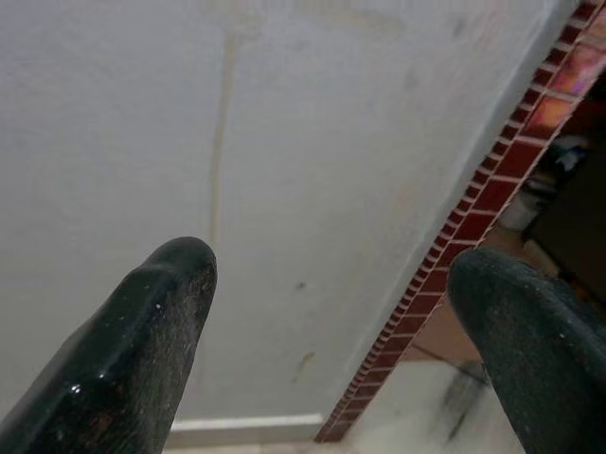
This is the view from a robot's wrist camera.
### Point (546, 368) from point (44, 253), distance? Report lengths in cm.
51.5 centimetres

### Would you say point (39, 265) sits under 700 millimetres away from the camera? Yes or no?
yes

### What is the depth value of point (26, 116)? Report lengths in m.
0.350 metres

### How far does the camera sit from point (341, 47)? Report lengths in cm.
36.1 centimetres

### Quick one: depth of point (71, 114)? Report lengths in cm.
35.6 centimetres

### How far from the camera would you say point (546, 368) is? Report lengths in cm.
6.7 centimetres

